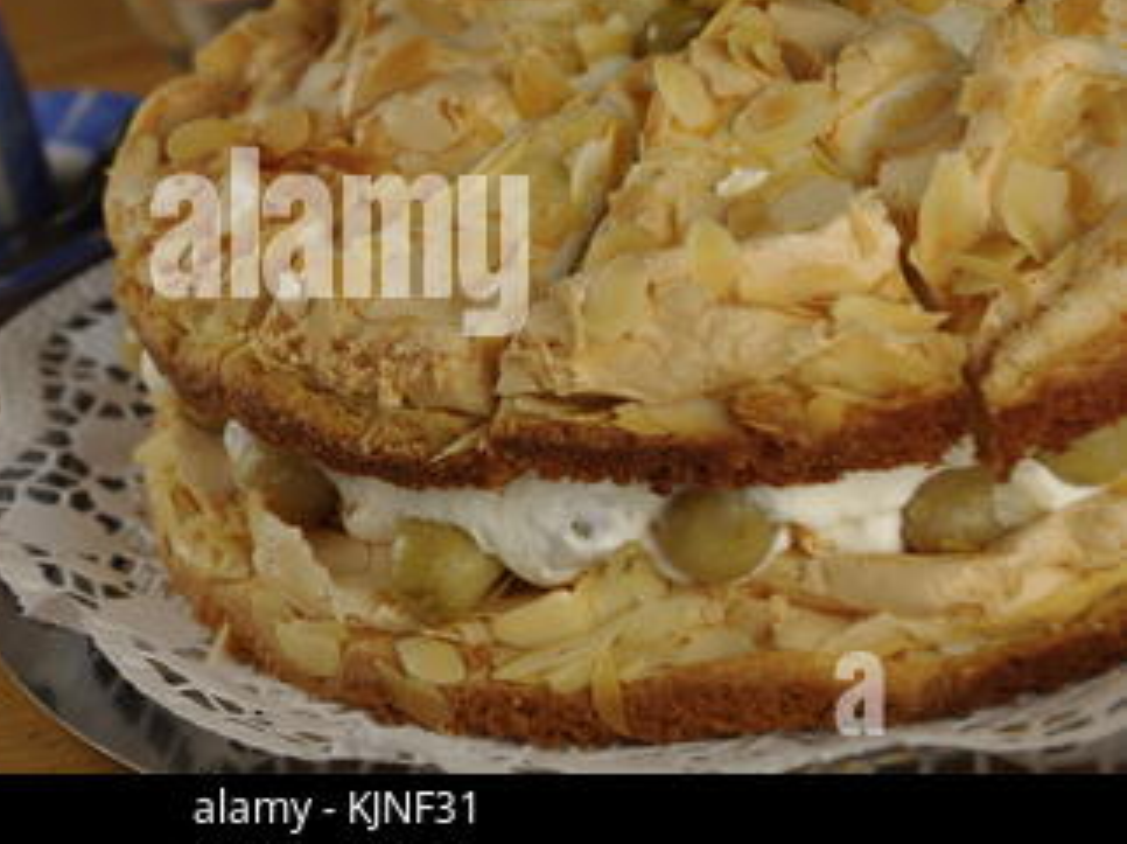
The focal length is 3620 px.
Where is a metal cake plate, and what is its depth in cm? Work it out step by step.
Position in the image: (194, 751)
Opposite edges: (5, 667), (1107, 772)
Size in the image = √((1107 − 5)² + (772 − 667)²) = 1107 px
Actual size ≈ 24.6 cm
Depth = focal length × actual size ÷ size in the image = 3620 × 24.6 ÷ 1107 = 80.4 cm
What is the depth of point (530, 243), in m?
0.76
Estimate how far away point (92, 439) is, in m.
0.92
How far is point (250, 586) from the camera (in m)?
0.81
